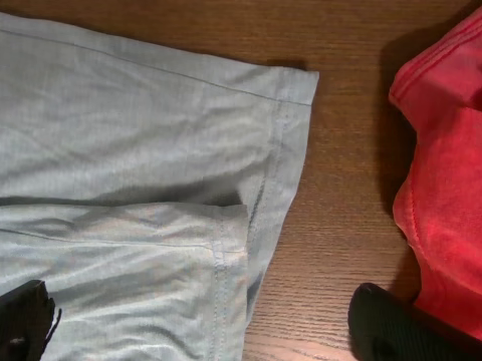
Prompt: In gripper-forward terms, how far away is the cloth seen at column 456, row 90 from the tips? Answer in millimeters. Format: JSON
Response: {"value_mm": 115}

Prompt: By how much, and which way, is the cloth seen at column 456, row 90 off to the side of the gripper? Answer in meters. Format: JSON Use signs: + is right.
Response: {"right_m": 0.143}

